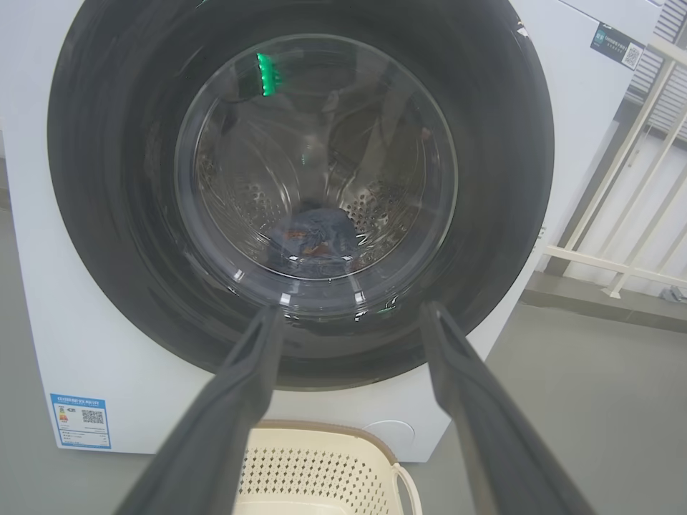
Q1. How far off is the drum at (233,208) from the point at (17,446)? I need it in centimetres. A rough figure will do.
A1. 49 centimetres.

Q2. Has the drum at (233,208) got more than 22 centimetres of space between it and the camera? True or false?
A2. True.

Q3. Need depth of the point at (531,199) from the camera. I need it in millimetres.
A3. 353 millimetres.

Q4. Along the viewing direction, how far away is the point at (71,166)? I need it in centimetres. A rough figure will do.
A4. 30 centimetres.

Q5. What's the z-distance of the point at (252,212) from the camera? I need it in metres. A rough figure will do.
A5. 0.41 metres.

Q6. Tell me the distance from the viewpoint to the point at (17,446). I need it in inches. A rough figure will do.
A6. 20 inches.

